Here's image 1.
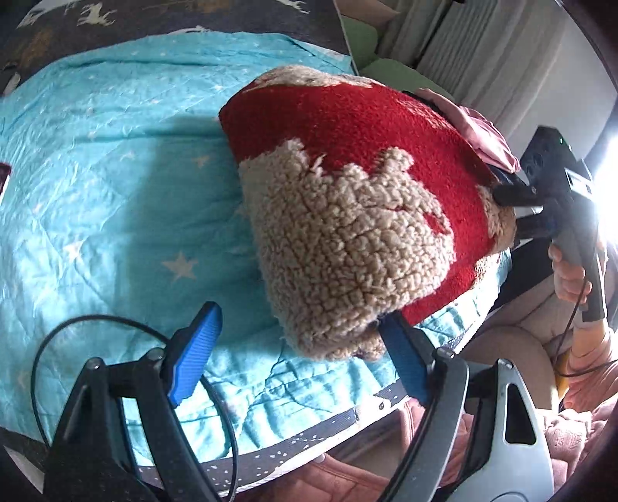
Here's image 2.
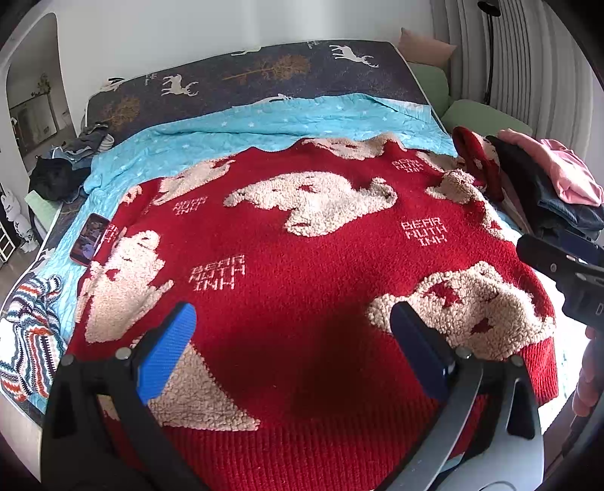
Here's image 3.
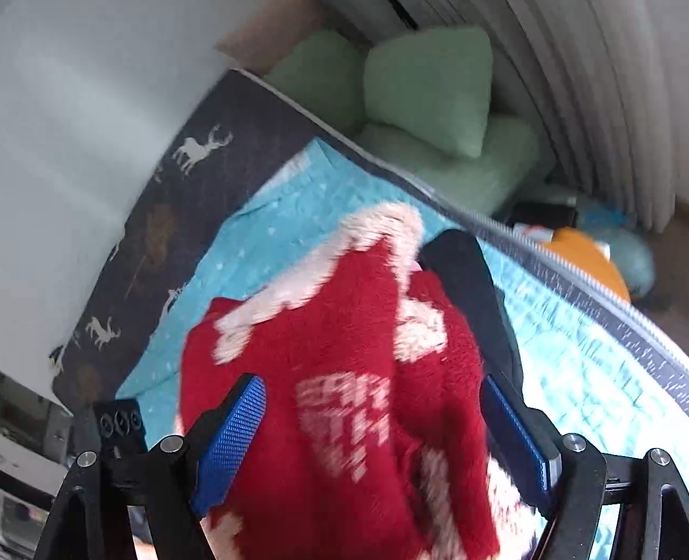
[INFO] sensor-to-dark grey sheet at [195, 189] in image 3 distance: 106.8 cm
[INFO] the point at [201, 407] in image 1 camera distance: 11.6 cm
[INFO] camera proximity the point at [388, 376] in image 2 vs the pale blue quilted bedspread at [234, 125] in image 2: the point at [388, 376] in image 2
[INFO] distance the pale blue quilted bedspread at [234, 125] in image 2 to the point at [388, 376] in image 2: 89.3 cm
